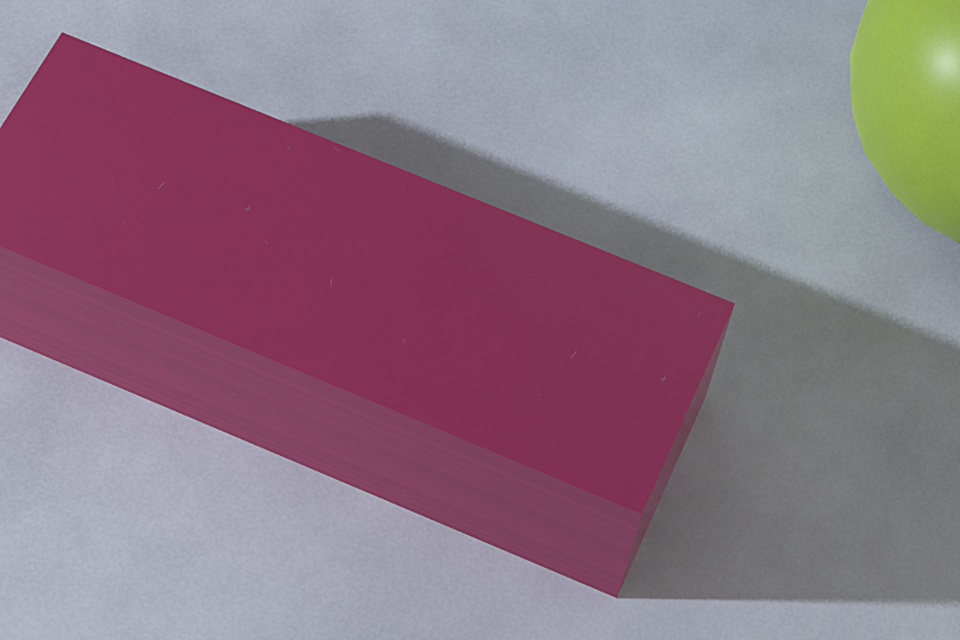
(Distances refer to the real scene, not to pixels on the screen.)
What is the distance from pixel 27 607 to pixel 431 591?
74mm

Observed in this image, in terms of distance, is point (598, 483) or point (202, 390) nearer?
point (598, 483)

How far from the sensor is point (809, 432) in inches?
19.65

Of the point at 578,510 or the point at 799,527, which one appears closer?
the point at 578,510

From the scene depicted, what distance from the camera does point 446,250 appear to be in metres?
0.47

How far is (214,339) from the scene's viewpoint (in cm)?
46.0

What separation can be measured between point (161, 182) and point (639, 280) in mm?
90

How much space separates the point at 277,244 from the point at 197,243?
1.4cm

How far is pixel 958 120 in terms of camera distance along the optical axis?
0.48 metres

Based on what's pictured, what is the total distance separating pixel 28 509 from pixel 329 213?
79 mm

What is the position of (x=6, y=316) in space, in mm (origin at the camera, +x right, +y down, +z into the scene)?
(-90, -1, 488)

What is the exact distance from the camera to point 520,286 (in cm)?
46.8

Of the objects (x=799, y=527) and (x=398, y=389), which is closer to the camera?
(x=398, y=389)

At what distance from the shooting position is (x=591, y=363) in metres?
0.46

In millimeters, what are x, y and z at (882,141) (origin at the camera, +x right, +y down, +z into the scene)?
(77, -34, 495)

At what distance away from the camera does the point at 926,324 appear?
51.3cm

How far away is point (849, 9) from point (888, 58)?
6.5 centimetres

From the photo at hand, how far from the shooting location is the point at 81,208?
18.49 inches

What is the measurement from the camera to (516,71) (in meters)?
0.54

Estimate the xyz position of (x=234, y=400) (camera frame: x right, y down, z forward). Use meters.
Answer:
(-0.045, 0.015, 0.477)

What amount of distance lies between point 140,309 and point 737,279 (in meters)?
0.12
